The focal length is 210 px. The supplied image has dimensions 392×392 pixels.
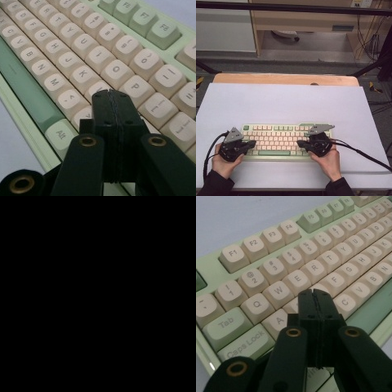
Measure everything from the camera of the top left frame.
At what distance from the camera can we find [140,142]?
0.070 meters

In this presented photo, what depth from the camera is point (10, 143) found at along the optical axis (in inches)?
6.31

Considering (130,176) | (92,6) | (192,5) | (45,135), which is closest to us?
(130,176)

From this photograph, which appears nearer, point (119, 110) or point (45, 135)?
point (119, 110)

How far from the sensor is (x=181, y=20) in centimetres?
20.0

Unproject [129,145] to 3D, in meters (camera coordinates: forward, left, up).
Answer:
(0.076, -0.011, -0.017)

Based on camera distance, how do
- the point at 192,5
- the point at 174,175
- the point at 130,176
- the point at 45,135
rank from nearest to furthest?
the point at 174,175
the point at 130,176
the point at 45,135
the point at 192,5

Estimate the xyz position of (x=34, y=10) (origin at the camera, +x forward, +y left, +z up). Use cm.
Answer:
(19.4, 6.0, 8.3)

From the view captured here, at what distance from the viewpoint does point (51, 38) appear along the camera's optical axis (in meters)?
0.172

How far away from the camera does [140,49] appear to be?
14.7 centimetres

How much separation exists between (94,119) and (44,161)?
0.205 feet

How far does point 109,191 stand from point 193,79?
85 millimetres

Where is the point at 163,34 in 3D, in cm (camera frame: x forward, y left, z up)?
(14.6, -4.5, 4.4)

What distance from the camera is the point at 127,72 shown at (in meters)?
0.140

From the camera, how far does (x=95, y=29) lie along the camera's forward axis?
16.4 cm

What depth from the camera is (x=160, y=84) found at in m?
0.131

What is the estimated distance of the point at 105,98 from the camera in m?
0.099

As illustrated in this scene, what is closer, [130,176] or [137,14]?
[130,176]

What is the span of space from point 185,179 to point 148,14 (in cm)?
13.2

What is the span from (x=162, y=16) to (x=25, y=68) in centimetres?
11.4

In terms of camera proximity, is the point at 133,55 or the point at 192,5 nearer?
the point at 133,55

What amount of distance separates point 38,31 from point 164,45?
103mm

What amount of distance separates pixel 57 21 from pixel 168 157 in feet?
0.500
